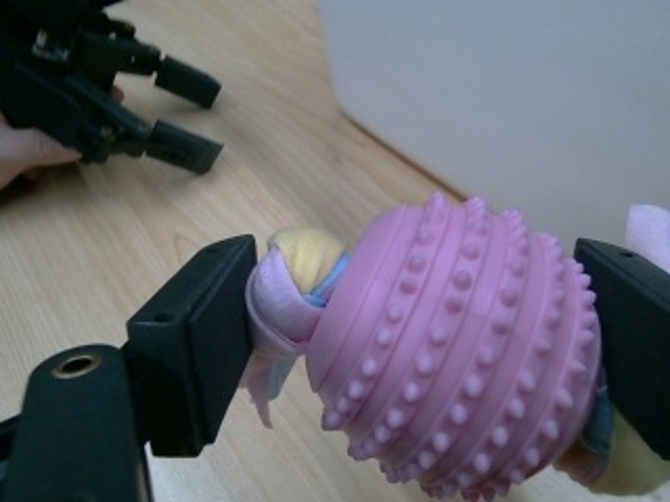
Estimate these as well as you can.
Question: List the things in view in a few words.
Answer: Studded toy with knotted fabric, two black grippers, part of a hand, wooden surface, white object

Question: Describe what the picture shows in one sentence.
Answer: A black gripper holds a pink studded toy with knotted fabric at its ends above a light wooden surface, with another black gripper and part of a hand at the upper left.

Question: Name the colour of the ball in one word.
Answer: Pink

Question: Who's closer to the camera, the spot at [503, 157] or the pink spiked ball near [461, 350]? Answer in a sentence.
Answer: Comparing how far the spot at [503, 157] and the pink spiked ball near [461, 350] are from the camera, the nearer is the pink spiked ball near [461, 350].

